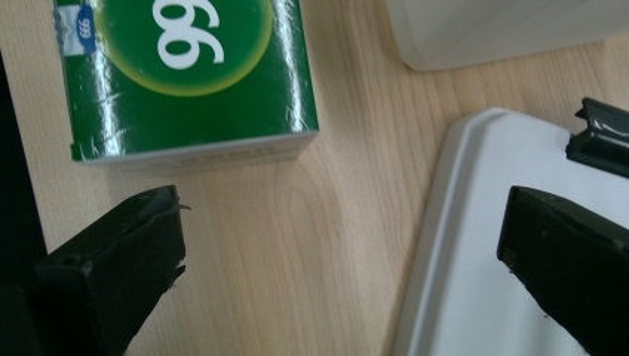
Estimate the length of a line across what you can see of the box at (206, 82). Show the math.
True size: about 7.4 cm
Opposite edges: (66, 82), (310, 82)
Size in pixels = 310 - 66 = 244 px
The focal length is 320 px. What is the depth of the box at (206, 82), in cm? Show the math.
Distance from the camera = focal length * true size / size in pixels = 320 * 7.4 / 244 = 9.7 cm
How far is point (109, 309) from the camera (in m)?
0.059
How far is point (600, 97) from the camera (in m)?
0.212
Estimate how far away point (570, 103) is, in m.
0.209
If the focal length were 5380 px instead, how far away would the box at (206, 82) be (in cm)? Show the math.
Distance from the camera = focal length * true size / size in pixels = 5380 * 7.4 / 244 = 163.2 cm
